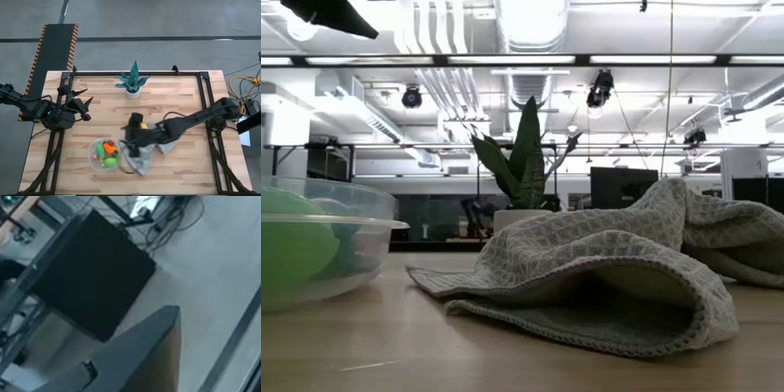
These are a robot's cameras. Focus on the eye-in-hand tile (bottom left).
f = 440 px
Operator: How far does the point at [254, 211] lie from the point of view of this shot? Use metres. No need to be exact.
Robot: 2.33 m.
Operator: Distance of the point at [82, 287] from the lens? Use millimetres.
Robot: 2633 mm.
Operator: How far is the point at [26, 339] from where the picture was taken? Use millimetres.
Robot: 3018 mm.
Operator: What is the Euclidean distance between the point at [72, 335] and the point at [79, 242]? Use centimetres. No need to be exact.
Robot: 75 cm.
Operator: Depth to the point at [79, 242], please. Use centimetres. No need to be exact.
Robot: 260 cm.
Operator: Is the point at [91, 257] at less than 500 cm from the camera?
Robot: Yes.
